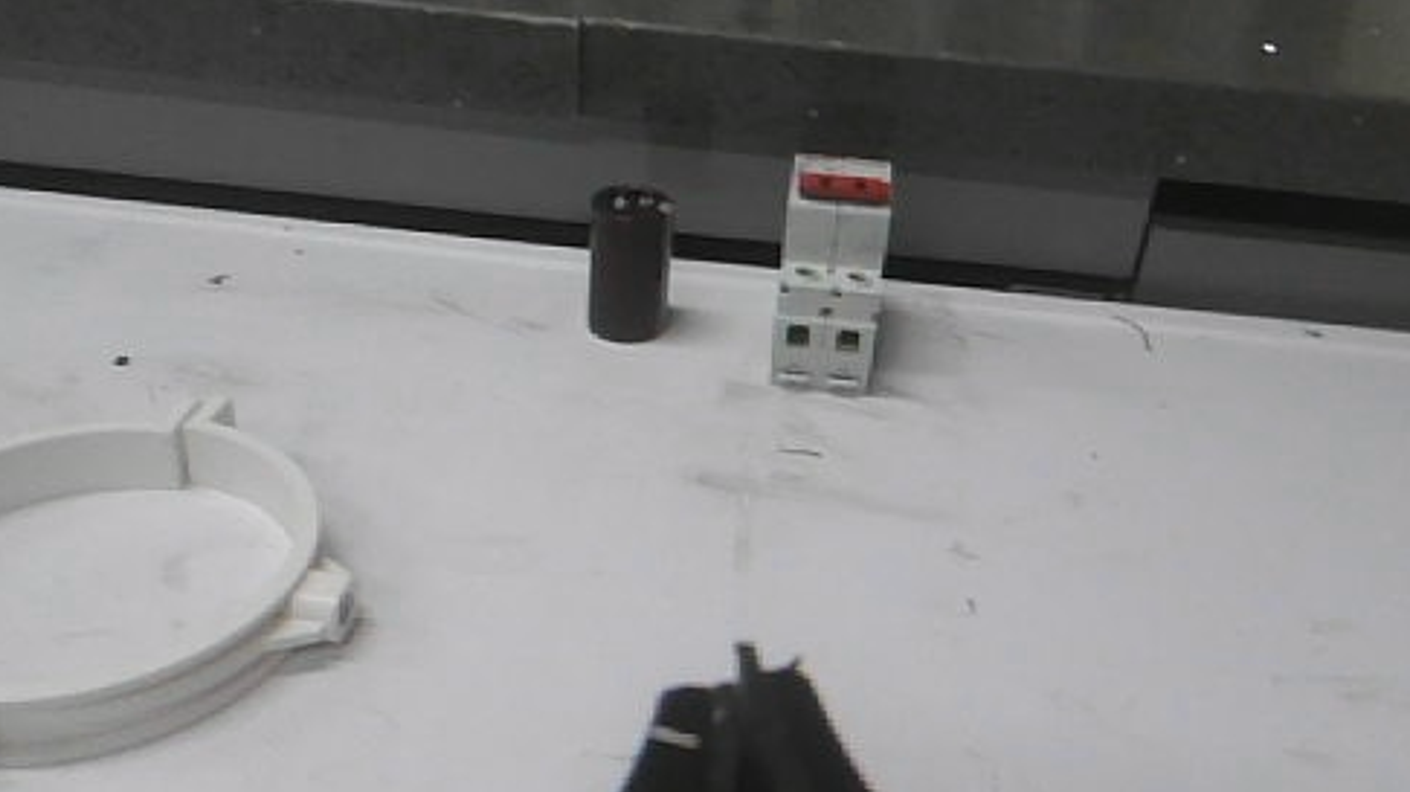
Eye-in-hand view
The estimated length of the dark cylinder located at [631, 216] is 56 millimetres.
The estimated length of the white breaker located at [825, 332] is 78 millimetres.
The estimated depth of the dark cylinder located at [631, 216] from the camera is 499 millimetres.
